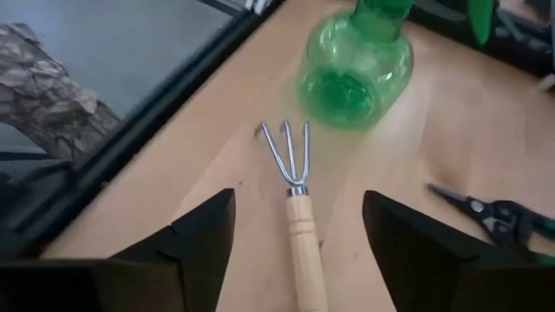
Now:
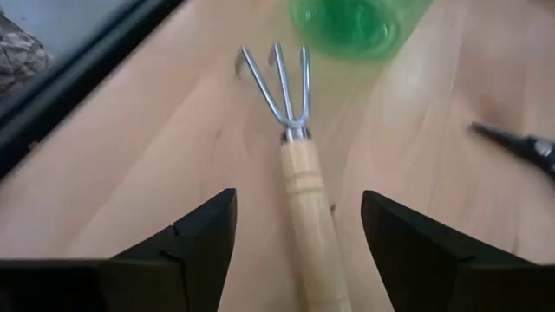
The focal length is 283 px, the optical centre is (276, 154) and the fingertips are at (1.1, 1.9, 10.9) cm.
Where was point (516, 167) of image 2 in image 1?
[460, 220]
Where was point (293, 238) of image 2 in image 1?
[290, 265]
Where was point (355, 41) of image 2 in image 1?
[344, 115]
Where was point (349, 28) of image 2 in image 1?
[340, 105]
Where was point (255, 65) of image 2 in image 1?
[269, 134]
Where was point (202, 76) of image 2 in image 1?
[229, 139]
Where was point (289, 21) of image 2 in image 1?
[295, 95]
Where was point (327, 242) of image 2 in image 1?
[315, 268]
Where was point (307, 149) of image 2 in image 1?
[305, 202]
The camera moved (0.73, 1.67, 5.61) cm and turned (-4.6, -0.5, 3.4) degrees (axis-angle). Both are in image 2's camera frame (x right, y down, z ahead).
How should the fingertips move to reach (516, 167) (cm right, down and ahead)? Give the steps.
Same point in image 1: (460, 220)
Lens distortion: small
Corrected for the turn = (460, 220) rotated by (4.6, 0.5, -3.4) degrees = (464, 186)
Parallax in x = 464 − 516 = -52 px
Pixels from centre = 464 − 276 = 188 px
Depth = (focal length × move right − pixels from centre × move ahead) ÷ parallax = (283 × 0.73 − 188 × 5.61) ÷ (-52) = (206.59 − 1054.68) ÷ (-52) = -848.09 ÷ (-52) = 16.3 cm
Right of the camera ≈ 14.0 cm
Down from the camera ≈ 0.8 cm
Offset = (right, down, depth) − fingertips = (14.0, 0.8, 16.3) − (1.1, 1.9, 10.9) = (12.9, -1.1, 5.4) cm
Would the fingertips close on that exact spot? no
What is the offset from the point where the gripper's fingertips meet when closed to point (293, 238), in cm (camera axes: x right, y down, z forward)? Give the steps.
Same point in image 1: (290, 265)
Lens distortion: small
Corrected for the turn = (290, 265) rotated by (4.6, 0.5, -3.4) degrees = (298, 239)
Parallax in x = 298 − 293 = 5 px, too small to triangulate
Estimated depth ≈ 13.0 cm
Right of the camera = (x − centre x) × depth ÷ focal length = (293 − 276) × 13.0 ÷ 283 = 0.8 cm
Down from the camera = (y − centre y) × depth ÷ focal length = (238 − 154) × 13.0 ÷ 283 = 3.9 cm
Offset = (right, down, depth) − fingertips = (0.8, 3.9, 13.0) − (1.1, 1.9, 10.9) = (-0.3, 2.0, 2.1) cm
Would the fingertips close on that exact spot? no
